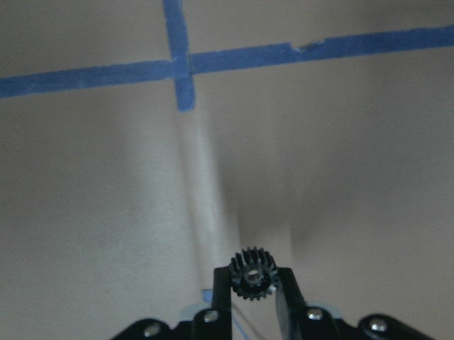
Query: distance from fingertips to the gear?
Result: 2.0 centimetres
